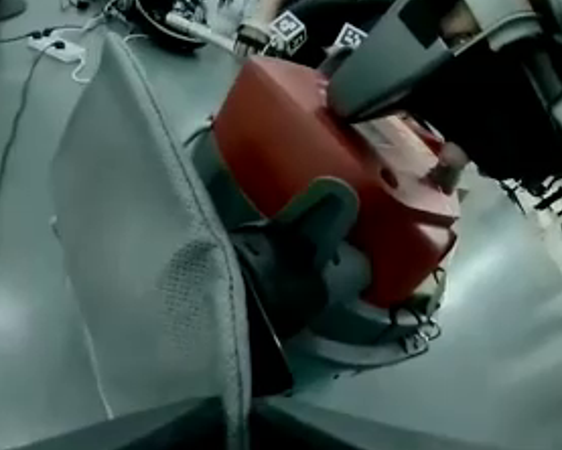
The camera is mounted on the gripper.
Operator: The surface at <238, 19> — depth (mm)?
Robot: about 1899 mm
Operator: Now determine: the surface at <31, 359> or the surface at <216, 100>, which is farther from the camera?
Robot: the surface at <216, 100>
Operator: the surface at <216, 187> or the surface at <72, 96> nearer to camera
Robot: the surface at <216, 187>
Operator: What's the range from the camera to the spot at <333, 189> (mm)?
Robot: about 126 mm
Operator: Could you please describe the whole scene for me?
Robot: A large grey fabric piece with a stitched edge stands on the left, beside a bulky red object with grey and dark parts around it. Dark equipment reaches in from the upper right, and black-and-white square markers can be seen near the top. The floor is a smooth grey-green, with cables and a white power strip in the upper left.
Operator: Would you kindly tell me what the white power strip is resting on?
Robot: On the floor
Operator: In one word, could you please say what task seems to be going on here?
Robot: Handling
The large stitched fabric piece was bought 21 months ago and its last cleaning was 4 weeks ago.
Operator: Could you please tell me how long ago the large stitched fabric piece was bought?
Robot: 21 months ago
